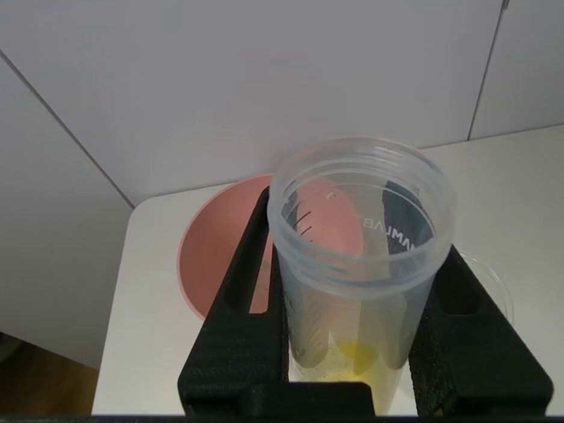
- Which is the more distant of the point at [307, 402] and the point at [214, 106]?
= point at [214, 106]
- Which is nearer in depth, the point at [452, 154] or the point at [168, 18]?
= point at [168, 18]
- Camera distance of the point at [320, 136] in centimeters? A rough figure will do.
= 41
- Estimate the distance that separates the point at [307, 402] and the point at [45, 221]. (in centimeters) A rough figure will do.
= 52
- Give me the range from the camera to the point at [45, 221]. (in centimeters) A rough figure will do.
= 49
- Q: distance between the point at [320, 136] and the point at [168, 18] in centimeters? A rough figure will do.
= 18
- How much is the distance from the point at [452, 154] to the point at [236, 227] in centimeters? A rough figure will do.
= 25
